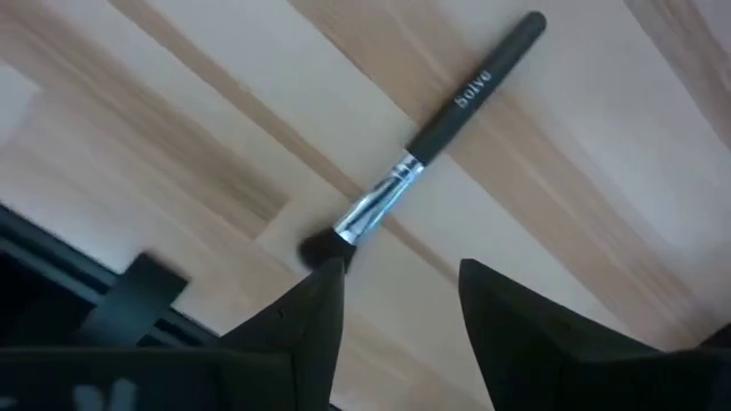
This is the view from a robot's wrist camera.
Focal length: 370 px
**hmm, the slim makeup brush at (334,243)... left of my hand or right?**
Left

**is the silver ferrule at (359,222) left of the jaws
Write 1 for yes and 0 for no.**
1

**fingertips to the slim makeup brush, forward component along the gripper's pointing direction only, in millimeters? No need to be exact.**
About 56 mm

